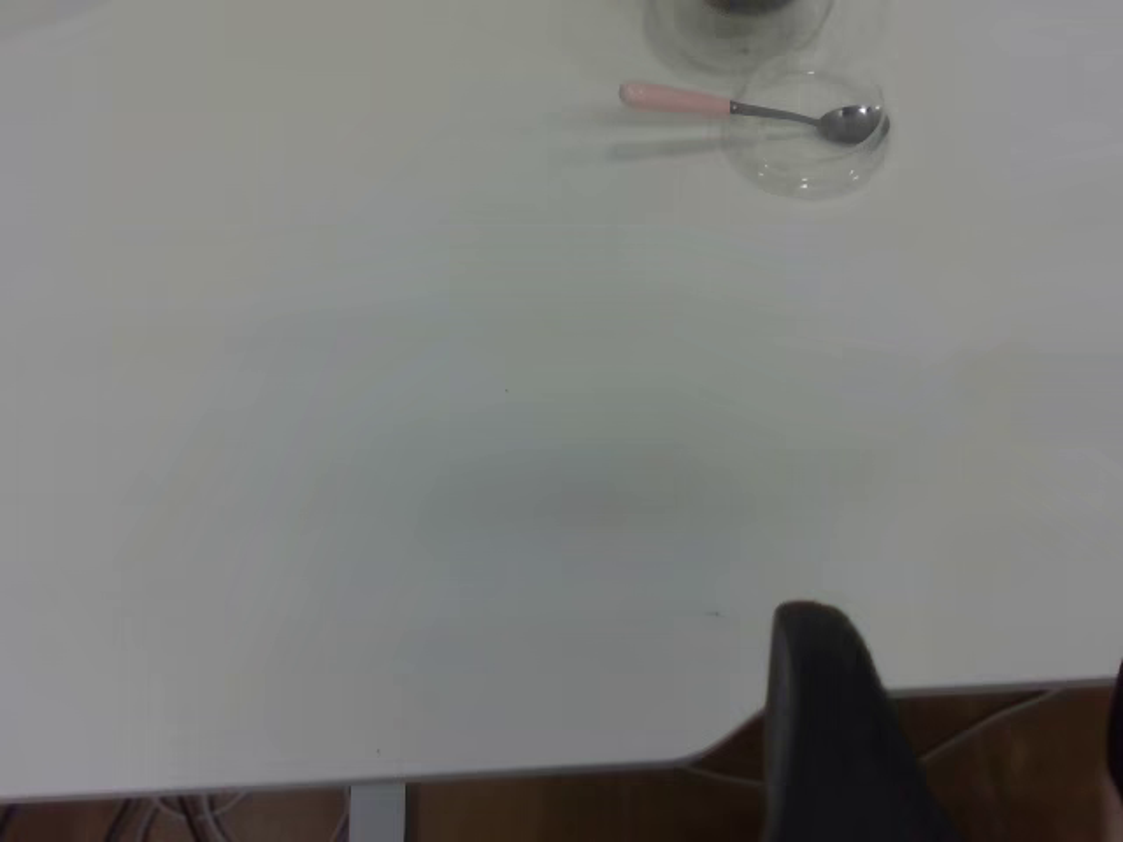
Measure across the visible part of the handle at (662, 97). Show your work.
Physical span ≈ 6.3 cm
Edges: (619, 93), (731, 105)
Span in the image = sqrt((731 - 619)^2 + (105 - 93)^2) = 113 px
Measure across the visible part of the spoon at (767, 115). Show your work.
Physical span ≈ 13.8 cm
Edges: (622, 101), (875, 126)
Span in the image = sqrt((875 - 622)^2 + (126 - 101)^2) = 254 px
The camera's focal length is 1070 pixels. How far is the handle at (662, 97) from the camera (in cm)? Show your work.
Distance = focal length * physical span / span in the image = 1070 * 6.3 / 113 = 59.7 cm
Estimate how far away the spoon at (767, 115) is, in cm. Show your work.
Distance = focal length * physical span / span in the image = 1070 * 13.8 / 254 = 58.1 cm
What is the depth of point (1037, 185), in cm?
57.1
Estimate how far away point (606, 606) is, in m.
0.477
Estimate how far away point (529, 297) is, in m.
0.549
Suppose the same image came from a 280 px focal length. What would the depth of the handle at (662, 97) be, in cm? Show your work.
Distance = focal length * physical span / span in the image = 280 * 6.3 / 113 = 15.6 cm
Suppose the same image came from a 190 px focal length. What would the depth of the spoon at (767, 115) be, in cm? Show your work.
Distance = focal length * physical span / span in the image = 190 * 13.8 / 254 = 10.3 cm
